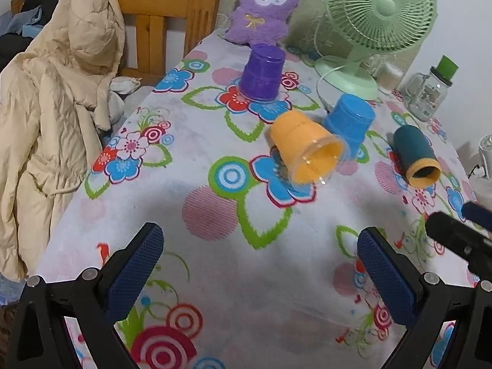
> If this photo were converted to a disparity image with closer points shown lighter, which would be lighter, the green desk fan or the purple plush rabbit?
The green desk fan.
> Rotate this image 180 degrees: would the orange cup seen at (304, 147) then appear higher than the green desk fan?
Yes.
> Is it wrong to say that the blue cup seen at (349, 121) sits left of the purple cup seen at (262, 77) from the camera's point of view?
Yes.
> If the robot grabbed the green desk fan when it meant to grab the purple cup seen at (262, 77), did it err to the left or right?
Right.
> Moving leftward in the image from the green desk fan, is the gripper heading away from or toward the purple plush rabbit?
Toward.
